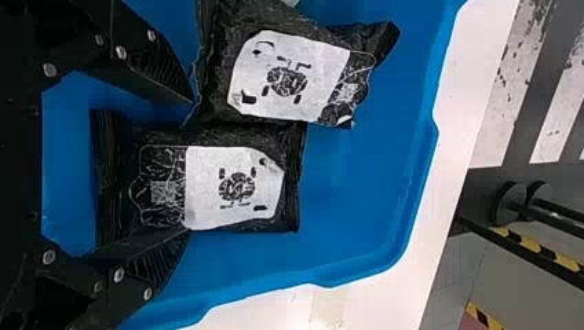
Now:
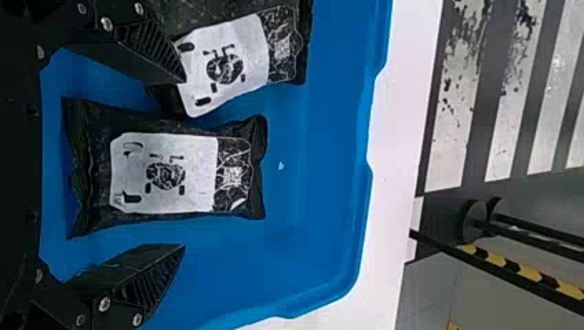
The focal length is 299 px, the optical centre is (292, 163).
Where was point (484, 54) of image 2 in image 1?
[552, 18]
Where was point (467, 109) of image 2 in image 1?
[522, 82]
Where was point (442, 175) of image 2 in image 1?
[483, 153]
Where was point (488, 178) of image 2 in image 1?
[533, 159]
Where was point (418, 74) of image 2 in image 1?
[495, 22]
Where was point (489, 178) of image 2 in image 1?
[535, 159]
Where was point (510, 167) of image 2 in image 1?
[561, 149]
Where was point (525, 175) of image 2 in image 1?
[577, 160]
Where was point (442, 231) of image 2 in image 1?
[475, 211]
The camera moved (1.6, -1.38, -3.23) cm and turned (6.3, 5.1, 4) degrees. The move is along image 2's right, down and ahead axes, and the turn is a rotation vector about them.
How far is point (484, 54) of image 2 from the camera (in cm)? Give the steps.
Match in image 1: (552, 18)
Lens distortion: small
Corrected for the turn = (552, 18) rotated by (-6.3, -5.1, -4) degrees = (490, 50)
Shift in x = 490 − 484 = 6 px, too small to triangulate
Depth ≈ 183.7 cm
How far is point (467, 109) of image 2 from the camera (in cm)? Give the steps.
Match in image 1: (522, 82)
Lens distortion: small
Corrected for the turn = (522, 82) rotated by (-6.3, -5.1, -4) degrees = (473, 107)
Shift in x = 473 − 467 = 6 px, too small to triangulate
Depth ≈ 186.1 cm
